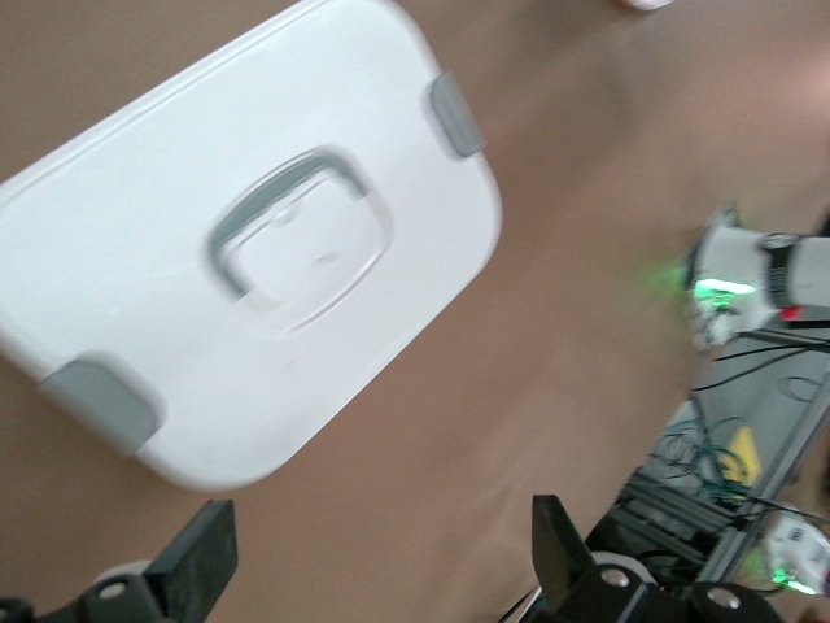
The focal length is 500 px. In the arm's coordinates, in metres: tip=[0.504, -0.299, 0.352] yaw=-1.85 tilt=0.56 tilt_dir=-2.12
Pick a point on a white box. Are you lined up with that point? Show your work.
White box: at (245, 260)
Spot straight below the gripper: (243, 354)
Error right in the image: about 0.008 m
Error up in the image: about 0.062 m
Image right, in the arm's axes = (cos(yaw), sin(yaw)) = (cos(-1.85), sin(-1.85)) = (-0.276, -0.961)
Image up, in the arm's axes = (-sin(yaw), cos(yaw)) = (0.961, -0.276)
Move = error right * image right + error up * image up = 0.008 * (-0.276, -0.961) + 0.062 * (0.961, -0.276) = (0.057, -0.025) m
Goal = tip + move = (0.504, -0.299) + (0.057, -0.025) = (0.561, -0.324) m
Distance to move = sqrt(0.057^2 + (-0.025)^2) = 0.062 m
Lined up (within 0.02 m)? 0.062 >= 0.02, so no
